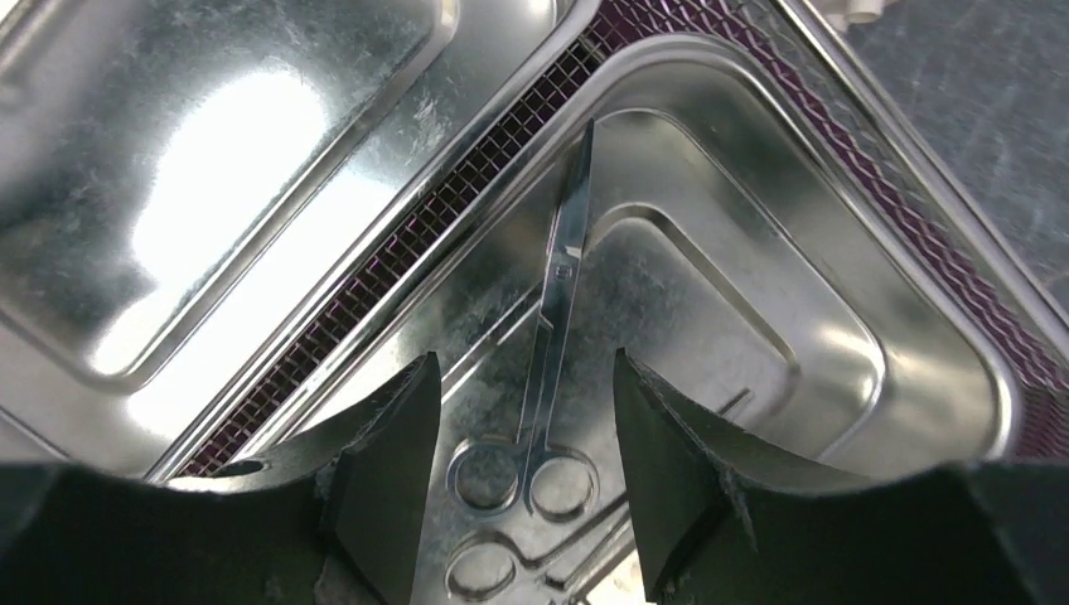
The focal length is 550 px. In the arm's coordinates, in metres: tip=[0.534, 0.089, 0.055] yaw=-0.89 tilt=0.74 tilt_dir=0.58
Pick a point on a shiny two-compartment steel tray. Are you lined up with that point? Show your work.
Shiny two-compartment steel tray: pixel (803, 277)
Spot straight below the gripper: (518, 340)
Error right in the image ≈ 0.096 m
Error up in the image ≈ 0.020 m
Image right, in the arm's axes = (cos(yaw), sin(yaw)) = (cos(-0.89), sin(-0.89)) = (0.629, -0.777)
Image up, in the arm's axes = (-sin(yaw), cos(yaw)) = (0.777, 0.629)
Move = error right · image right + error up · image up = 0.096 · (0.629, -0.777) + 0.020 · (0.777, 0.629) = (0.076, -0.062) m
New position = tip + move = (0.534, 0.089) + (0.076, -0.062) = (0.610, 0.027) m
Distance to move = √(0.076² + (-0.062)²) = 0.098 m
Lined up (within 0.02 m)? 0.098 ≥ 0.02, so no
